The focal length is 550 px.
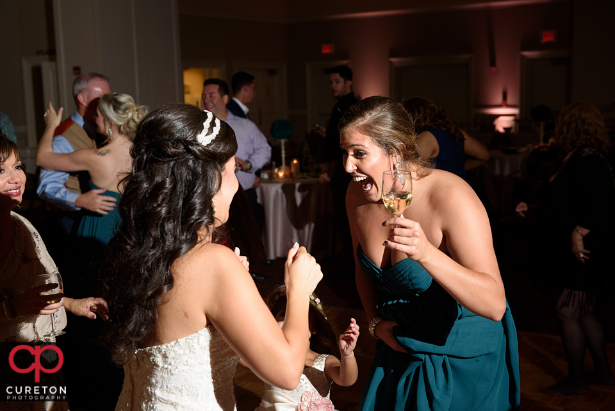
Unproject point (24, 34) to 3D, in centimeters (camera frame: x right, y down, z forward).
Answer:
(-471, -285, 912)

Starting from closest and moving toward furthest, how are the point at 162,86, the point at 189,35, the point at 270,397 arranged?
the point at 270,397 < the point at 162,86 < the point at 189,35

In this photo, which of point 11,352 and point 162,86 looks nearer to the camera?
point 11,352

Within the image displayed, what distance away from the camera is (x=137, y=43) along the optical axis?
6.71 metres

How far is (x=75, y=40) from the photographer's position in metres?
6.46

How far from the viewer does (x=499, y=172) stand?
282 inches

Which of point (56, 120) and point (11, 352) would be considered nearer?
point (11, 352)

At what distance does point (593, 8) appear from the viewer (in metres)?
10.8

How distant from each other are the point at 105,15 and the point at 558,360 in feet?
19.1

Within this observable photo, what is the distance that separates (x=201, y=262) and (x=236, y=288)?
10cm

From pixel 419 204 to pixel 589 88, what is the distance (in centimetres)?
1103

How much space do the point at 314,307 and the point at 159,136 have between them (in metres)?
1.04

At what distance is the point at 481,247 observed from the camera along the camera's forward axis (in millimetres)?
1447

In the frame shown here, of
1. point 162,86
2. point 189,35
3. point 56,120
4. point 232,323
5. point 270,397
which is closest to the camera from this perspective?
point 232,323

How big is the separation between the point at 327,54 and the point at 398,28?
73.4 inches

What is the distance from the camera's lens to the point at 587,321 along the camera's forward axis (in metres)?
2.93

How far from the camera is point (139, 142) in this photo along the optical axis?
1.28m

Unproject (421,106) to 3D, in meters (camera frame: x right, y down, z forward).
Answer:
(0.73, -0.63, 3.48)

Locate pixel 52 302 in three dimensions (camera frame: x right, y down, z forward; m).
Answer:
(-0.75, 0.29, 1.61)

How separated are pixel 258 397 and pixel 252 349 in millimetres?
2045

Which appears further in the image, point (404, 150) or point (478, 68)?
point (478, 68)

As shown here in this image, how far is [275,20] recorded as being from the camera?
13531 mm

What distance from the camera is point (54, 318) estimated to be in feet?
5.89
